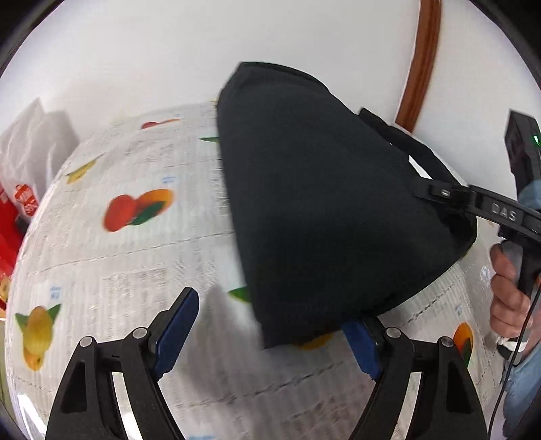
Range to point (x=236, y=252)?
The camera is 0.158 m from point (x=236, y=252).
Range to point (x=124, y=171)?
The camera is 0.219 m from point (x=124, y=171).
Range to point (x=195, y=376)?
The camera is 0.098 m from point (x=195, y=376).
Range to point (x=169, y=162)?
The camera is 0.232 m from point (x=169, y=162).
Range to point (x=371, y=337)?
The camera is 0.070 m from point (x=371, y=337).
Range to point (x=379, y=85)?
The camera is 0.472 m from point (x=379, y=85).
